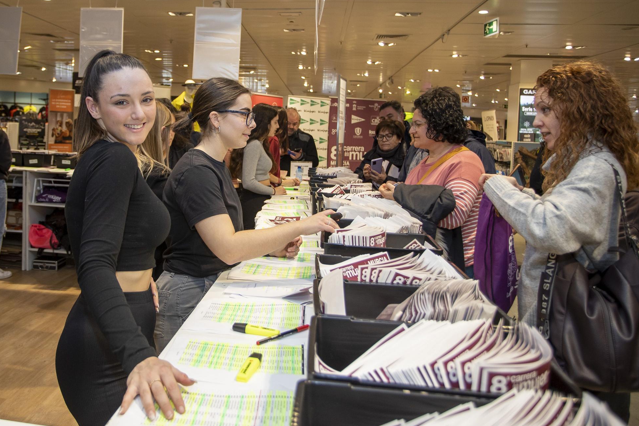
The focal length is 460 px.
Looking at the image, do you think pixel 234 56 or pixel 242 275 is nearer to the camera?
pixel 242 275

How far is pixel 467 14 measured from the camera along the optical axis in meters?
8.32

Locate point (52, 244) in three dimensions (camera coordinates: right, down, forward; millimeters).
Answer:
(-3106, 372, 5395)

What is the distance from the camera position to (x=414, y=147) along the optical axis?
378 cm

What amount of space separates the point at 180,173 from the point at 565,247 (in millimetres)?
1290

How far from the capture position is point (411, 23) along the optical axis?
30.0 ft

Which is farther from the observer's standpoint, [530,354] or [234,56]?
[234,56]

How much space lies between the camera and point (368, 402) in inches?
24.3

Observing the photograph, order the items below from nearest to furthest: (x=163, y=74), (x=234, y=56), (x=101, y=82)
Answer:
1. (x=101, y=82)
2. (x=234, y=56)
3. (x=163, y=74)

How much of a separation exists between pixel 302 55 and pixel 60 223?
913 centimetres

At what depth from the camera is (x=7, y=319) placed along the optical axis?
3965 mm

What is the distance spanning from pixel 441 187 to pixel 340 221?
52cm

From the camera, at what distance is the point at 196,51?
15.4 feet

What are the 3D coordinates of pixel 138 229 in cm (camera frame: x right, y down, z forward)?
(-48, 4, 124)

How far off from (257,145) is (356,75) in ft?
40.8

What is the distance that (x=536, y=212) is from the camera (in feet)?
4.64

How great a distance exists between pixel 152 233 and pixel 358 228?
65cm

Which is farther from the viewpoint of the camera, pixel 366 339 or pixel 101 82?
pixel 101 82

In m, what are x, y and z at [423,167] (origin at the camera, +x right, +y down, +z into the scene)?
(0.59, -0.26, 2.59)

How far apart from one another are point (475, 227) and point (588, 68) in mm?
858

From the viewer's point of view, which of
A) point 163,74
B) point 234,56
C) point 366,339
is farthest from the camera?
point 163,74

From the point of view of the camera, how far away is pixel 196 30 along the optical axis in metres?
4.70

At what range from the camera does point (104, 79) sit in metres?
1.18
